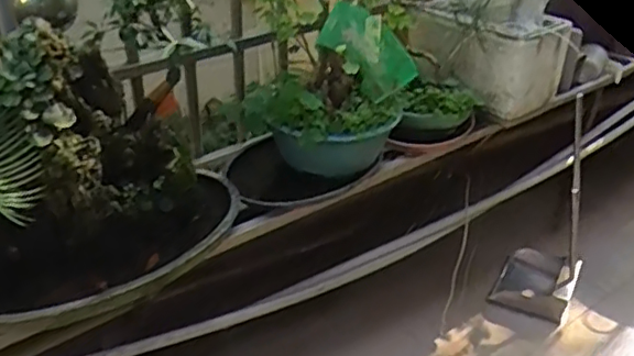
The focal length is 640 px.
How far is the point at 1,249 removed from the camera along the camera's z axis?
3.393 ft

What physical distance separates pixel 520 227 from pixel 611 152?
86.7 cm

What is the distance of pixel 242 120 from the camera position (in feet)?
4.578

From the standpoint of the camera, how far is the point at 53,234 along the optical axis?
3.420 feet

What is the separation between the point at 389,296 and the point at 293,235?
0.308 m

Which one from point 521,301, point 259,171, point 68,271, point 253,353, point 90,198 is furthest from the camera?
point 521,301

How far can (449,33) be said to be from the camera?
148.9cm

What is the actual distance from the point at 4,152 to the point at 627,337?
1.643 metres

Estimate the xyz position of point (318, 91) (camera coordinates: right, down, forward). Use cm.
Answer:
(0.3, -16.9, 125.9)

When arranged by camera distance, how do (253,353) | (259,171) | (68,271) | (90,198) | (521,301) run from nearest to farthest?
(90,198)
(68,271)
(259,171)
(253,353)
(521,301)

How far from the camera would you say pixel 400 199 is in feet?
5.532

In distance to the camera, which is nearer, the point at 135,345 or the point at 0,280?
the point at 0,280

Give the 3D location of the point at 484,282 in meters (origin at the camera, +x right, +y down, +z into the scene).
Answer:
(0.500, 0.313, 1.921)

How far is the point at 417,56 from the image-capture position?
4.904 feet

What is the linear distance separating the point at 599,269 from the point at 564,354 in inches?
15.46

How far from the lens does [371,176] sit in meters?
1.431

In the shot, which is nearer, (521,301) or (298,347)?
(298,347)

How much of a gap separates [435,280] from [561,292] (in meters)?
0.421

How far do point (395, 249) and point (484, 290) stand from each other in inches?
18.08

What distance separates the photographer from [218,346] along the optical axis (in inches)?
65.38

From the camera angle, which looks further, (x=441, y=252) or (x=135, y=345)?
(x=441, y=252)

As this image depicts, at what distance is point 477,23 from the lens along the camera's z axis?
4.746 ft

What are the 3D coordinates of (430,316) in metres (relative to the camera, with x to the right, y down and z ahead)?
(0.291, 0.356, 1.648)
